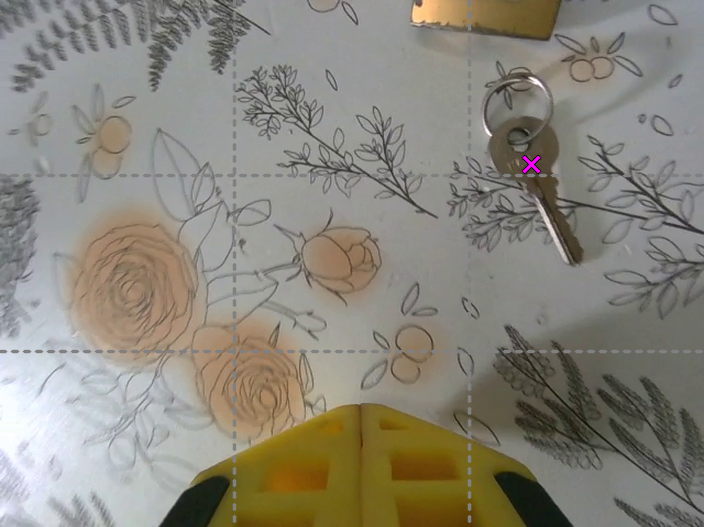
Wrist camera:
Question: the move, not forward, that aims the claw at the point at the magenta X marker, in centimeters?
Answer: right 4 / up 5

